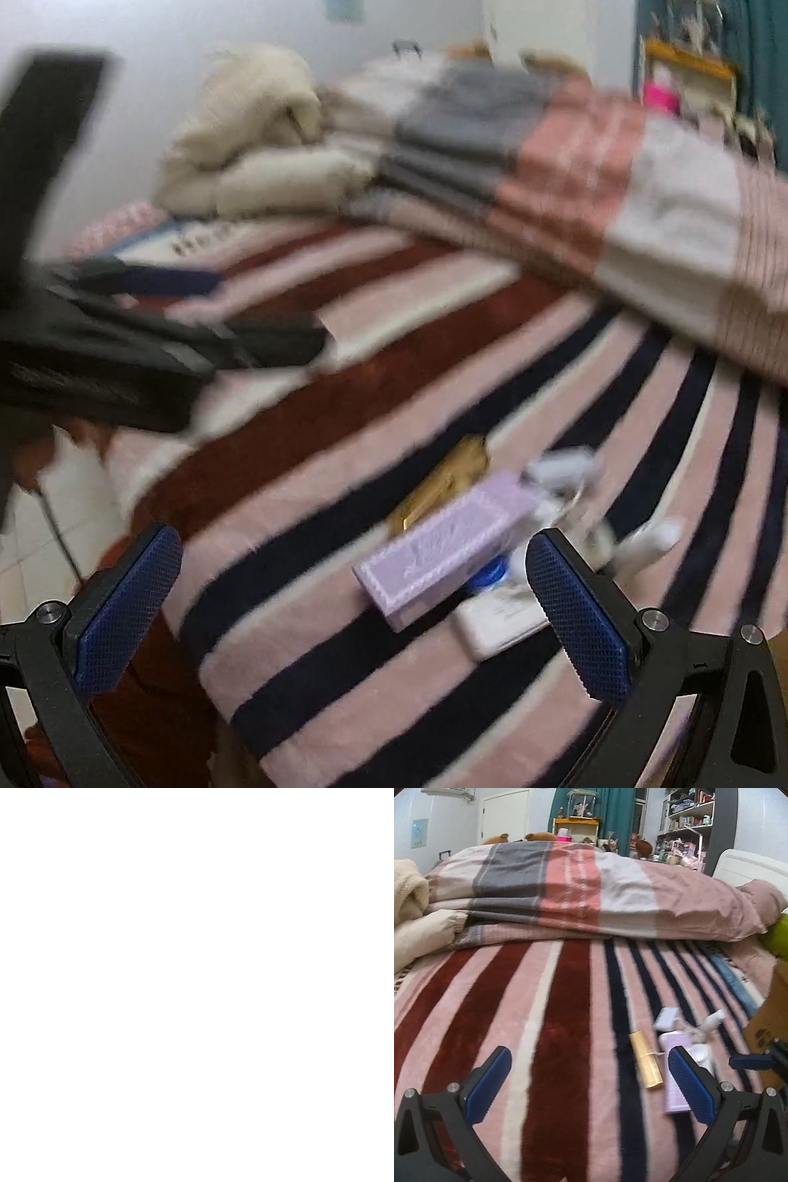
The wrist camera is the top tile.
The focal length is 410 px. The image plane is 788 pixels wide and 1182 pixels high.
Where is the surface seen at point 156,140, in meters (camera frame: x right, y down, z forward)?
(-1.038, -1.188, 1.375)

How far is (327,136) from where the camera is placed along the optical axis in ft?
2.045

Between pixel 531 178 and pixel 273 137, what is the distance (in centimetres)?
44.7

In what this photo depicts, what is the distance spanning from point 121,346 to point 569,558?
12.7 centimetres

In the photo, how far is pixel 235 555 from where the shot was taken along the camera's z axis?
22.3cm

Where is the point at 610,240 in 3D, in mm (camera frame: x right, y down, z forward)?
(260, -182, 414)

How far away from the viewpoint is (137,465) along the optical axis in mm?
275

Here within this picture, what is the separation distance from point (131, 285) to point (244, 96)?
58.4cm

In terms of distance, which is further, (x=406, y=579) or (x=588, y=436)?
(x=588, y=436)

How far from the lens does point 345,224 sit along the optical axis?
1.932ft

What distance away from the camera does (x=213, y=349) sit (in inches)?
4.42

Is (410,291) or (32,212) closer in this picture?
(32,212)

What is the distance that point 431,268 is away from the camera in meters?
0.490

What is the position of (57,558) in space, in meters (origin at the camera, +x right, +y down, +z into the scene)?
(-0.777, 0.379, 0.657)

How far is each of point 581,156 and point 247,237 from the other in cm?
49.3

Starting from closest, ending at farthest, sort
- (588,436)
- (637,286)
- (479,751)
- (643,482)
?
1. (479,751)
2. (643,482)
3. (588,436)
4. (637,286)

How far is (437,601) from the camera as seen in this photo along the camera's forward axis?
0.196m

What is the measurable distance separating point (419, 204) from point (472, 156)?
0.105 metres

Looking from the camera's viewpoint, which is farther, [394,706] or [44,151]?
[394,706]

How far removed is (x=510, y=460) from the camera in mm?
286

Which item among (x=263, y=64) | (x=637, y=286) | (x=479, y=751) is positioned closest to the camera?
(x=479, y=751)

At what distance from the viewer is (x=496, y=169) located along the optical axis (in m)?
0.486

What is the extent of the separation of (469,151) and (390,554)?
1.728 feet
